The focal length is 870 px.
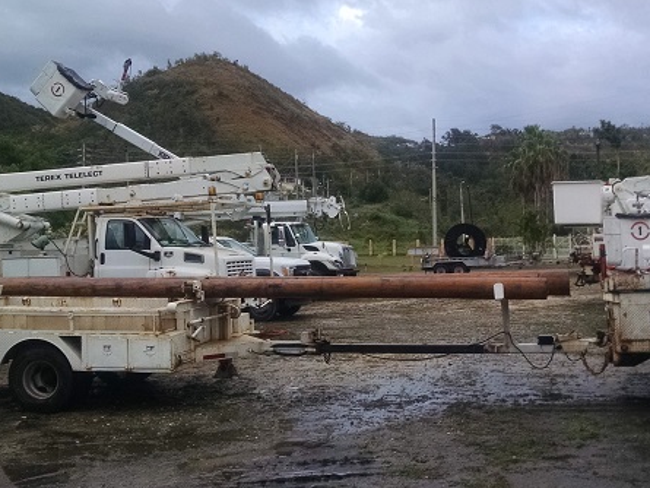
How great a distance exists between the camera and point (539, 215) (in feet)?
136

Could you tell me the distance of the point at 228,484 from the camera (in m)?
7.21

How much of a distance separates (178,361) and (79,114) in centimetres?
1066

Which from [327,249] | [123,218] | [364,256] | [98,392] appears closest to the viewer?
[98,392]

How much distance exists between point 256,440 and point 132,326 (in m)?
2.33

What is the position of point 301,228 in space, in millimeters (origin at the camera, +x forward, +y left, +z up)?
(24094, 627, 425)

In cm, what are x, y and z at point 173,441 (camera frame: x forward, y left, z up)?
(882, 149, -195)

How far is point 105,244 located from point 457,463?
10836 millimetres

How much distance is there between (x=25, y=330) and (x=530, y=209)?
3657 centimetres

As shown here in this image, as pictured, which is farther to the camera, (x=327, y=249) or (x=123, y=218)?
(x=327, y=249)

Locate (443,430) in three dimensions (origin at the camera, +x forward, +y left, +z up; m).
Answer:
(8.61, -1.17, -1.85)

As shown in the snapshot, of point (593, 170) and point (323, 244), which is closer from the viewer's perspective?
point (323, 244)

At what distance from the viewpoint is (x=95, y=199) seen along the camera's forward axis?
17.7 meters

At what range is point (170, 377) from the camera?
12.5 meters

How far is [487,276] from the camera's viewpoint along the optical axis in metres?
9.43

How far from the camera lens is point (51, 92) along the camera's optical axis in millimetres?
18740

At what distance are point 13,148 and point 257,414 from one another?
33.1m

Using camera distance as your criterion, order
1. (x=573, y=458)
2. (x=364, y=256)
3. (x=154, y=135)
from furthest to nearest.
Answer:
(x=154, y=135) → (x=364, y=256) → (x=573, y=458)

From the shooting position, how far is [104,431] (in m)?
9.41

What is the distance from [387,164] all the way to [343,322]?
57.9m

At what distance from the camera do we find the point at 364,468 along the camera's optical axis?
24.4ft

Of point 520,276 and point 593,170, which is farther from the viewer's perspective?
point 593,170

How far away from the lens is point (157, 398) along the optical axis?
1106 centimetres
